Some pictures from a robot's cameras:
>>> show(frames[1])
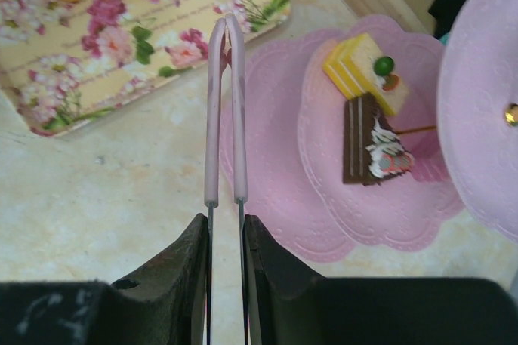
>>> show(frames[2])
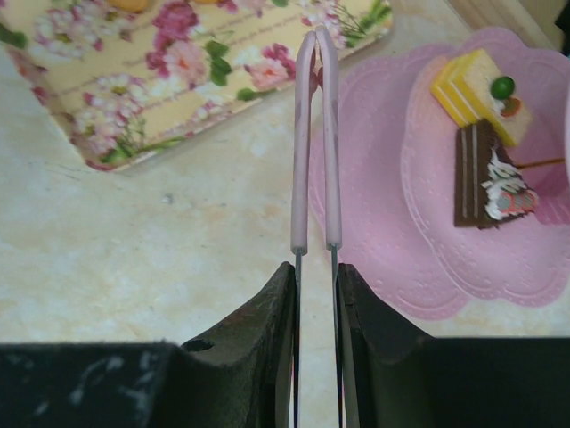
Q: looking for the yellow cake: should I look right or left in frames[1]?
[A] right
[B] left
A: [A] right
